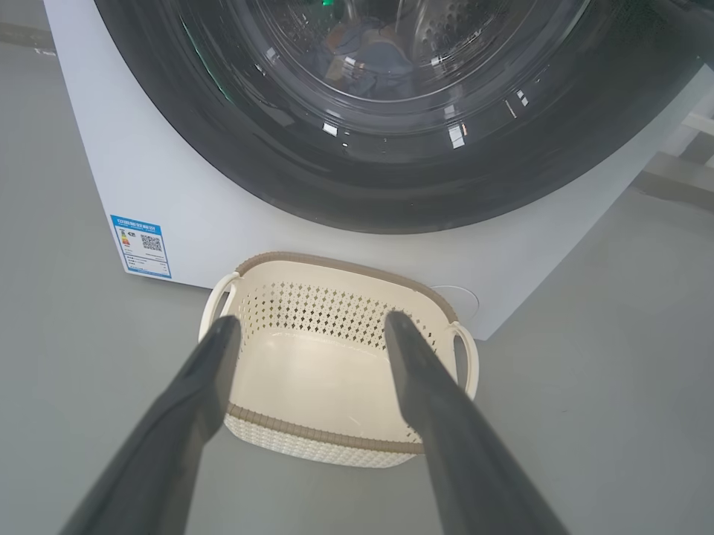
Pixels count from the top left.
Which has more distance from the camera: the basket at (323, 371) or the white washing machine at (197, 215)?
basket

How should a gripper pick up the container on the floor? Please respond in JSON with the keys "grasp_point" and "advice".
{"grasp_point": "the rim or one of the looped side handles", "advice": "Close the fingers gently around the grasp point, lift slowly, and keep the container level."}

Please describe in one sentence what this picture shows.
Two dark gripper fingers are positioned over an empty cream basket with a brown rim, which sits on a grey floor in front of a white front-loading washing machine.

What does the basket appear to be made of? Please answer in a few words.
Moulded plastic.

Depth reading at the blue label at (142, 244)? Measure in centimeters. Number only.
47.7

